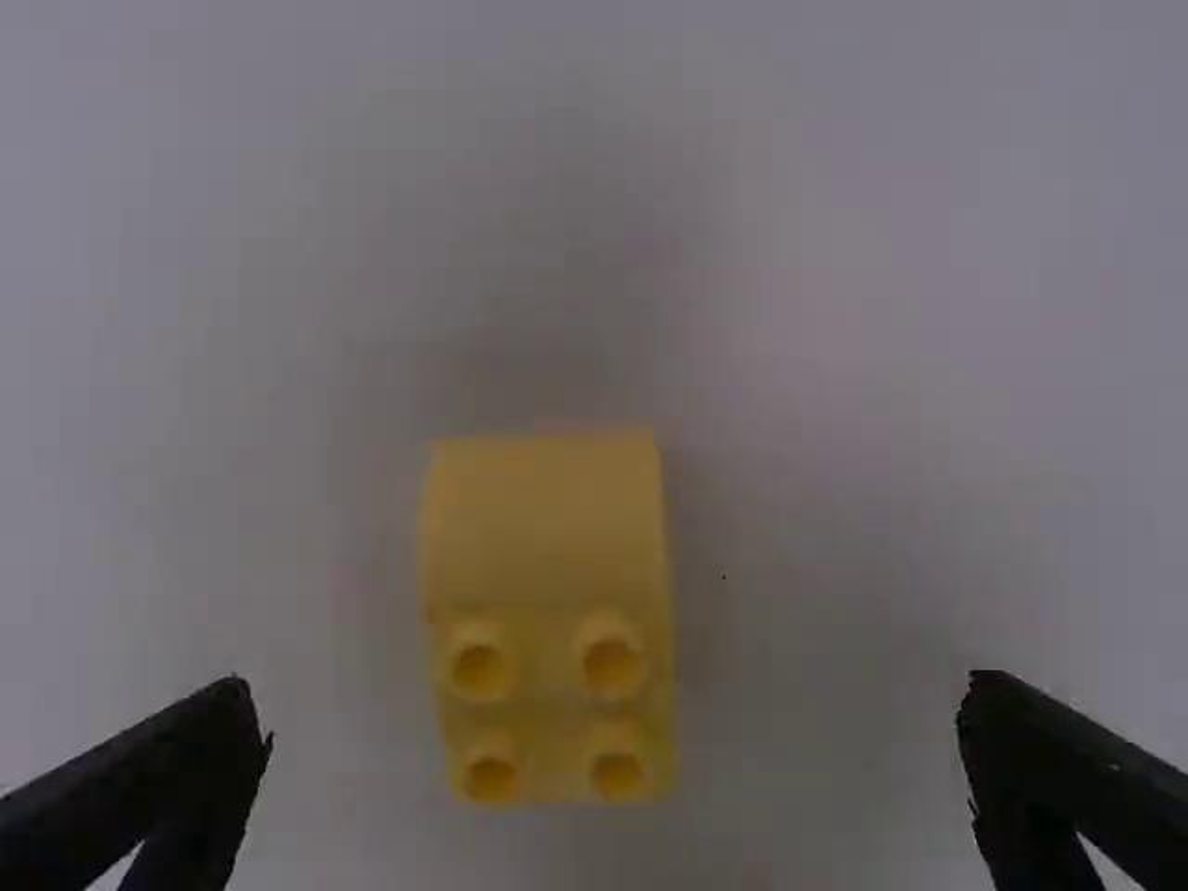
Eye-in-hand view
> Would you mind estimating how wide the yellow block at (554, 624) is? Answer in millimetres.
Maybe 31 millimetres.
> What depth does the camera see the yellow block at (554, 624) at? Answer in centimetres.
That's 9.0 centimetres.
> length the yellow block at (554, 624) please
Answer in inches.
Somewhere around 1.9 inches.
